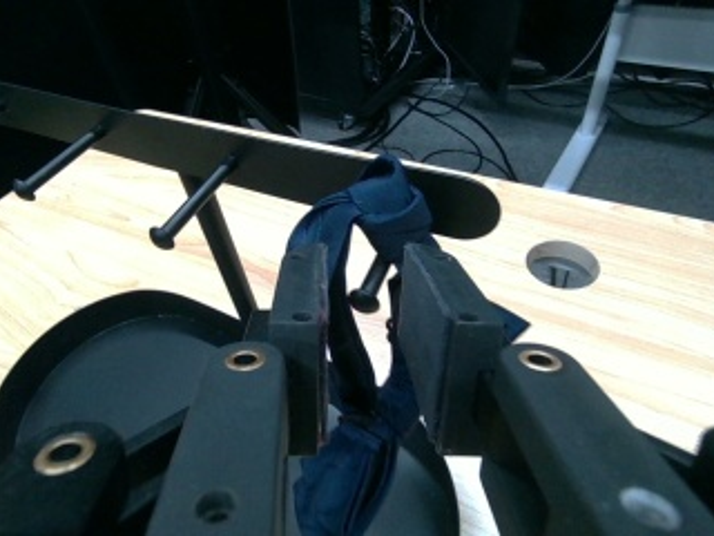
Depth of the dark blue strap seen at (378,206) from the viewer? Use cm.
10.9 centimeters
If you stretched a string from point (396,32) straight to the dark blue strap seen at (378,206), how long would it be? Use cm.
179.7 centimeters
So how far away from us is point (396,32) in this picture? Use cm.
170.7 centimeters
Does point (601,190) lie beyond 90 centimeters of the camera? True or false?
True
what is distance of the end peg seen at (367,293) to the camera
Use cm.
10.7 centimeters
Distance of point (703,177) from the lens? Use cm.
138.7 centimeters
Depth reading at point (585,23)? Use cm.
159.1 centimeters
